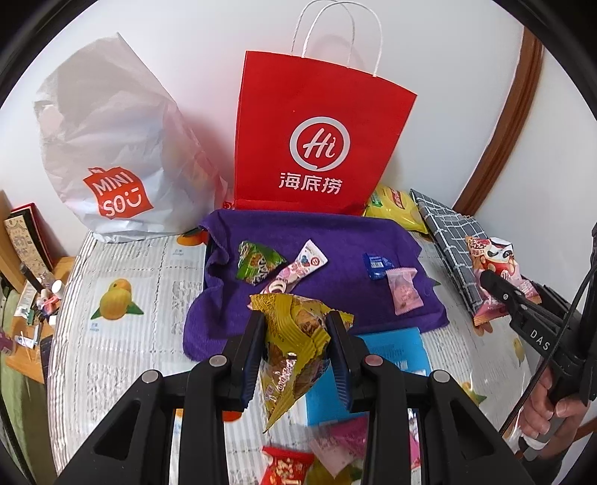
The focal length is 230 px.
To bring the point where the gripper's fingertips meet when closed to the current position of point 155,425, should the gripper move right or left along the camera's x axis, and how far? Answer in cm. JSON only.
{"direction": "left", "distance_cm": 4.1}

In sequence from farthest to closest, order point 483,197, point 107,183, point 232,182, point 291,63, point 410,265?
point 483,197 → point 232,182 → point 410,265 → point 107,183 → point 291,63

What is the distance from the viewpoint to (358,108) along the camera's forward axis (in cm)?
24.0

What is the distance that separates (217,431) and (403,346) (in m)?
0.230

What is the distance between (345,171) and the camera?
12.54 inches

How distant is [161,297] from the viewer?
0.857 feet

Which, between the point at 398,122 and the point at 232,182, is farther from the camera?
the point at 232,182

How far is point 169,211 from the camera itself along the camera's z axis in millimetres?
278

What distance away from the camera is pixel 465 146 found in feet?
1.439

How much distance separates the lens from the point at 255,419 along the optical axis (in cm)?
19.8

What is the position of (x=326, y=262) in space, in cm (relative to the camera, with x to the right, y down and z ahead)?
(4.8, 0.5, 35.2)

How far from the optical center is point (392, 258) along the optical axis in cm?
38.2

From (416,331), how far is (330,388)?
131 mm

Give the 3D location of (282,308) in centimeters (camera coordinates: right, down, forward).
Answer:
(-0.6, 2.5, 11.5)

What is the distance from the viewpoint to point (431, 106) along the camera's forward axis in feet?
1.160

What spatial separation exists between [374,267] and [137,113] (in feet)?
1.252

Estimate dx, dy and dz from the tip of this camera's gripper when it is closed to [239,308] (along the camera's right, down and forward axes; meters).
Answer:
(-0.069, 0.026, 0.145)

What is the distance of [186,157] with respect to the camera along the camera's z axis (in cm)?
25.5

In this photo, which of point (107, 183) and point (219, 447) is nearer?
point (219, 447)

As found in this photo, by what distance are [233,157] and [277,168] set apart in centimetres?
13.4

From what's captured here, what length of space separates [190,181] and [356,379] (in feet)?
0.979

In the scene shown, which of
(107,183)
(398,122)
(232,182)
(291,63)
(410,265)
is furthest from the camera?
(232,182)

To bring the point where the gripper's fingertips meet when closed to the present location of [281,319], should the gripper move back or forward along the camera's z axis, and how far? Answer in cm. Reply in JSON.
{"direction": "back", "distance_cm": 2.2}

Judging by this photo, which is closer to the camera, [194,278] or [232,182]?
[194,278]

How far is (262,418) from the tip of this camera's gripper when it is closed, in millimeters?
155

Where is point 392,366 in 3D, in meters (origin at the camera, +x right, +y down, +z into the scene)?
(0.035, 0.038, 0.070)

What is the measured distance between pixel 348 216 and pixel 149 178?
31.4cm
